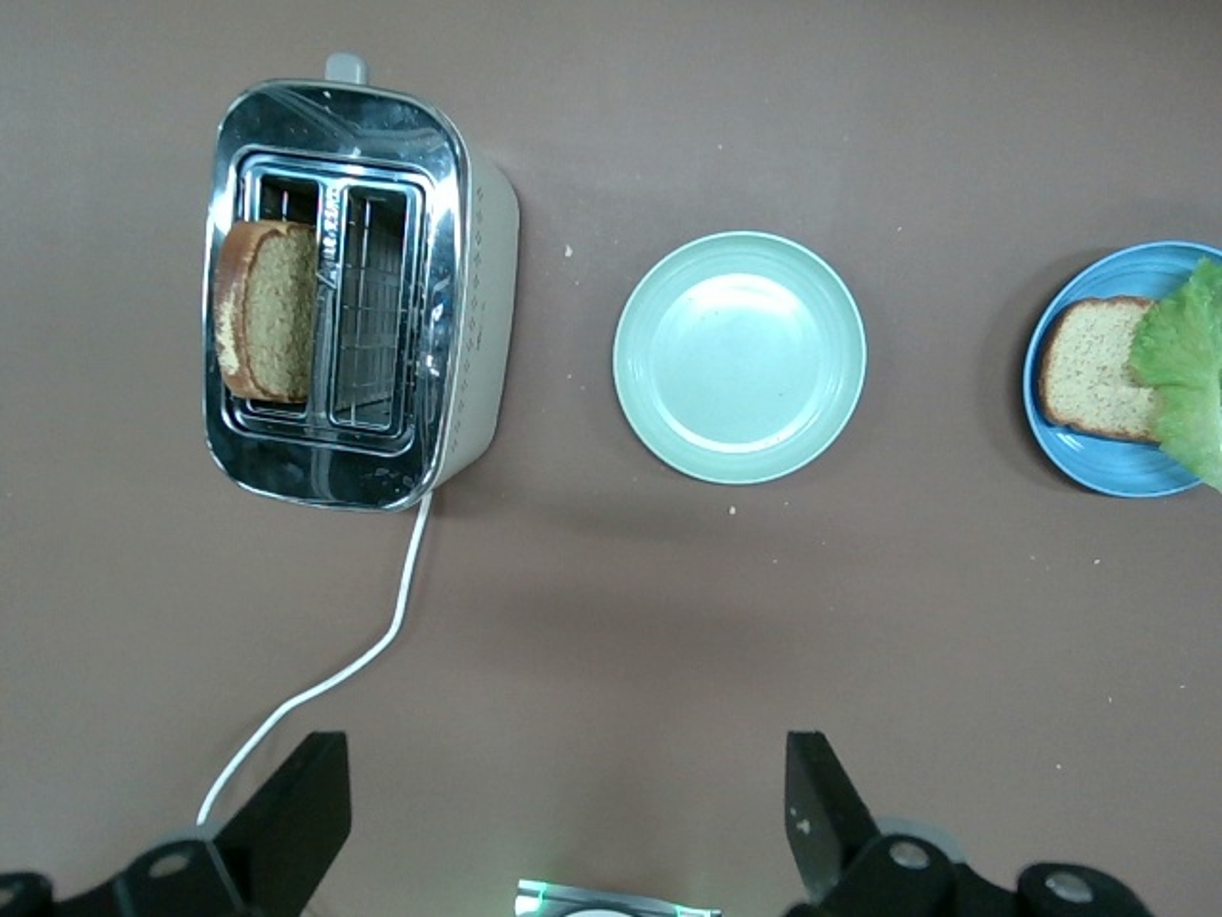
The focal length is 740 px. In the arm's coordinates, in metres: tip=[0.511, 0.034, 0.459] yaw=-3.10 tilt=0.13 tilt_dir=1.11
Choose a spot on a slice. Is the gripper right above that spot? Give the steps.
Slice: pixel (264, 287)
Going straight down, the gripper lands at: (639, 430)
Offset right in the image ≈ -0.201 m
Offset up in the image ≈ 0.113 m
Image right, in the arm's axes = (cos(yaw), sin(yaw)) = (cos(-3.10), sin(-3.10)) = (-0.999, -0.042)
Image up, in the arm's axes = (-sin(yaw), cos(yaw)) = (0.042, -0.999)
Move = offset right × image right + offset up × image up = -0.201 × (-0.999, -0.042) + 0.113 × (0.042, -0.999) = (0.206, -0.104) m
Target = tip + move = (0.511, 0.034) + (0.206, -0.104) = (0.717, -0.070) m
Distance to move = √(0.206² + (-0.104)²) = 0.231 m
Lined up (within 0.02 m)? 0.231 ≥ 0.02, so no
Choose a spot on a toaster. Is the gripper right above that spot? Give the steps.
Toaster: pixel (409, 211)
Going straight down, the gripper lands at: (639, 430)
Offset right in the image ≈ -0.124 m
Offset up in the image ≈ 0.155 m
Image right, in the arm's axes = (cos(yaw), sin(yaw)) = (cos(-3.10), sin(-3.10)) = (-0.999, -0.042)
Image up, in the arm's axes = (-sin(yaw), cos(yaw)) = (0.042, -0.999)
Move = offset right × image right + offset up × image up = -0.124 × (-0.999, -0.042) + 0.155 × (0.042, -0.999) = (0.130, -0.150) m
Target = tip + move = (0.511, 0.034) + (0.130, -0.150) = (0.641, -0.116) m
Distance to move = √(0.130² + (-0.150)²) = 0.198 m
Lined up (within 0.02 m)? 0.198 ≥ 0.02, so no
